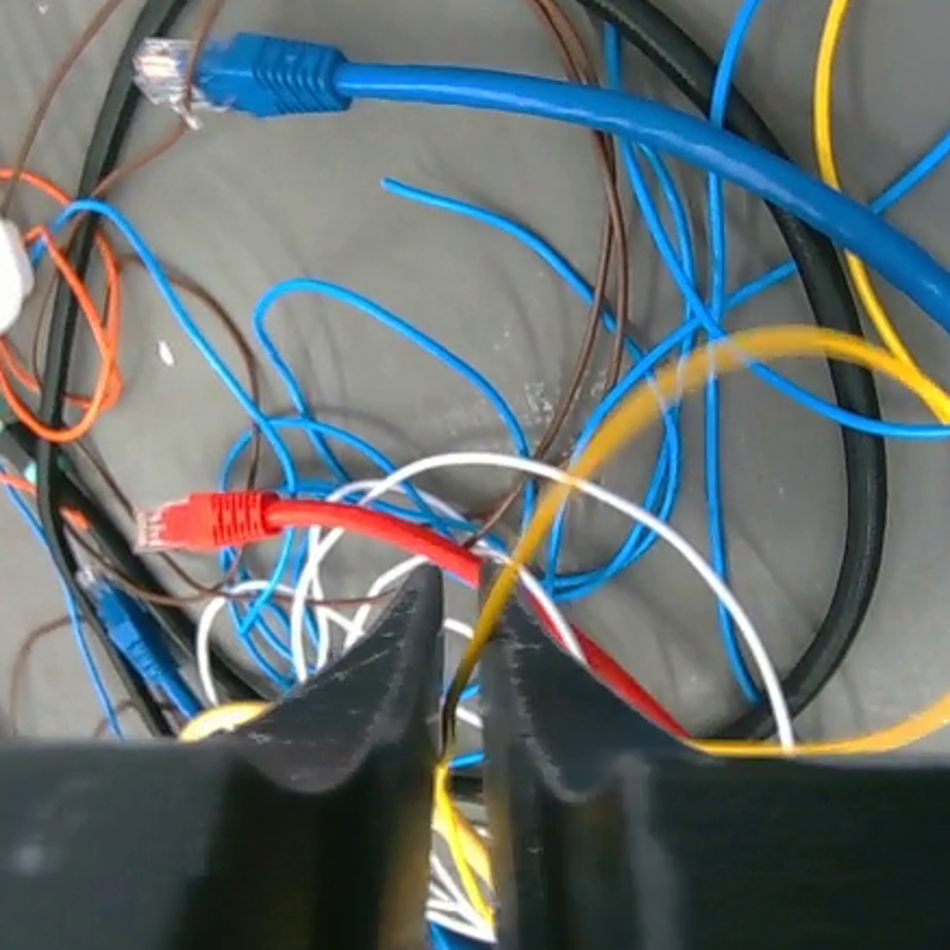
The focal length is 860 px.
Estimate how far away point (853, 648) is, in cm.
15.4
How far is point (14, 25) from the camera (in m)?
0.217
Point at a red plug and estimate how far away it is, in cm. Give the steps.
Pixel: (209, 522)
Endpoints: (207, 492), (207, 551)
Size in the image = 551 - 492 = 59 px
True size ≈ 1.4 cm
Distance = focal length × true size / size in the image = 860 × 1.4 / 59 = 20.4 cm
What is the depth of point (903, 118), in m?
0.124
